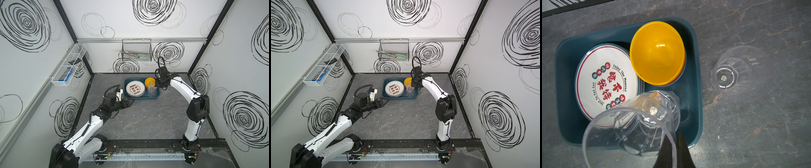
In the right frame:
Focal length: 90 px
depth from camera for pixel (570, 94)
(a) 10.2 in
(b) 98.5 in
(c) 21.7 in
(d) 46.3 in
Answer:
a
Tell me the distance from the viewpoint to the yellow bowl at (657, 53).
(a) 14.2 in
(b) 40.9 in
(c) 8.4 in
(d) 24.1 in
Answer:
c
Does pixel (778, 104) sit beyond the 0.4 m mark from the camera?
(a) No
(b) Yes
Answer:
a
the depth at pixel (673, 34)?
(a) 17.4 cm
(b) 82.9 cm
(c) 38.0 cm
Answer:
a
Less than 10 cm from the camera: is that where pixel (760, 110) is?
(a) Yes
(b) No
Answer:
b
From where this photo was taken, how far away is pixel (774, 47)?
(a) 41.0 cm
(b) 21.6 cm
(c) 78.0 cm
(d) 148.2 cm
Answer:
b
